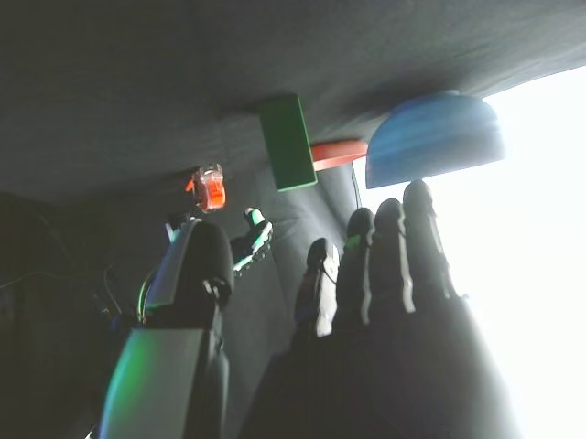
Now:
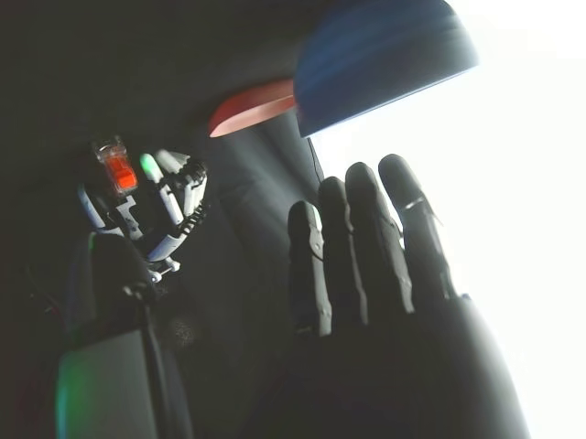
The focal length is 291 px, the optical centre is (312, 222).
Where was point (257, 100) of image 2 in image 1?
[328, 153]
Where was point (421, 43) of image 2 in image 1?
[468, 136]
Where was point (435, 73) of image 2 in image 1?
[476, 158]
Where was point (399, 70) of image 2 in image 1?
[451, 153]
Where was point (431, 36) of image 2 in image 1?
[476, 132]
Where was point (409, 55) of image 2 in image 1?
[459, 143]
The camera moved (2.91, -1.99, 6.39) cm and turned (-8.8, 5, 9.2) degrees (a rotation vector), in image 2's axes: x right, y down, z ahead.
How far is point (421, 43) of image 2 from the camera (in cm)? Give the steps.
Same point in image 1: (468, 136)
Lens distortion: too large to triangulate
Depth ≈ 16.0 cm
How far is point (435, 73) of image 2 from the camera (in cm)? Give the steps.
Same point in image 1: (476, 158)
Lens distortion: small
With the camera's turn undone = (476, 158) rotated by (8.8, -5, -9.2) degrees = (436, 89)
Shift in y = 89 - 73 = 16 px
Pixels from centre = 89 - 222 = -133 px
Depth = (focal length · move down - pixels from centre · move ahead) / shift = (291 · (-1.99) - (-133) · 6.39) / 16 = (-579.09 - (-849.87)) / 16 = 270.78 / 16 = 16.9 cm
